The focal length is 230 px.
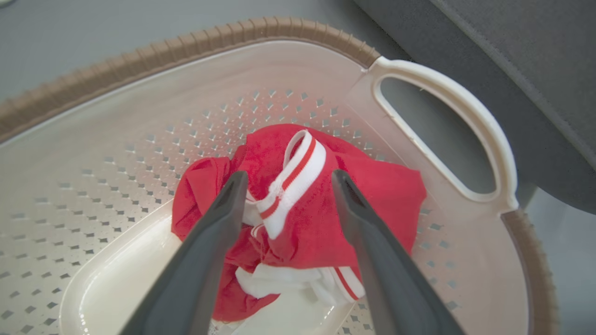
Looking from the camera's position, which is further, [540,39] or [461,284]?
[540,39]

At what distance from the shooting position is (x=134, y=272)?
19.5 cm

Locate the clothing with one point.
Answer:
[373,204]

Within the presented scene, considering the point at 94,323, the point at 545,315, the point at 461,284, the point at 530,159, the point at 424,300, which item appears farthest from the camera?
the point at 530,159

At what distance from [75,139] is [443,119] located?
16.81 inches

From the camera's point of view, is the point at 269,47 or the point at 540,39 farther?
the point at 540,39

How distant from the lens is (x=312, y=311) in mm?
207

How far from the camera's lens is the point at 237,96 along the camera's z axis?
16.2 centimetres

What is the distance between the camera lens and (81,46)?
26.9cm

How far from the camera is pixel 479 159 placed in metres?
0.35

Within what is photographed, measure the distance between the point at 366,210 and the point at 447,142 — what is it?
1.115 feet

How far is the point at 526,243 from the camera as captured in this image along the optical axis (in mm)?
115

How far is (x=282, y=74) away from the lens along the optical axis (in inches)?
6.20

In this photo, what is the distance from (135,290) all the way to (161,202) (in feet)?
0.26

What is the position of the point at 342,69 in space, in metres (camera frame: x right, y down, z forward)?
(0.028, -0.058, 0.145)

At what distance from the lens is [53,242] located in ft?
0.45

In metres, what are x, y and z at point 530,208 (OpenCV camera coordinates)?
(0.341, 0.071, 0.321)
